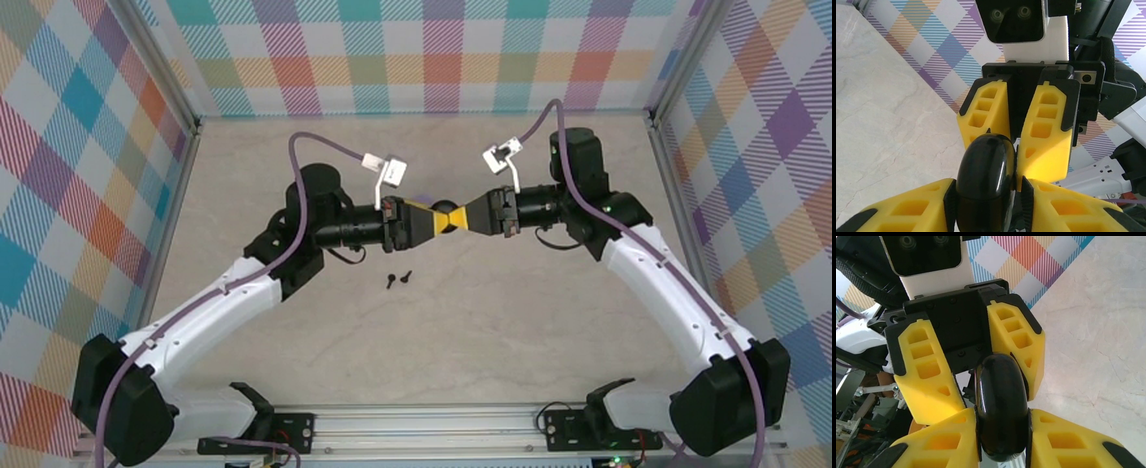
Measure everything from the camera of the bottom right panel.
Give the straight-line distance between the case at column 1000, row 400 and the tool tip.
The fingertips are 0.9 inches from the case at column 1000, row 400.
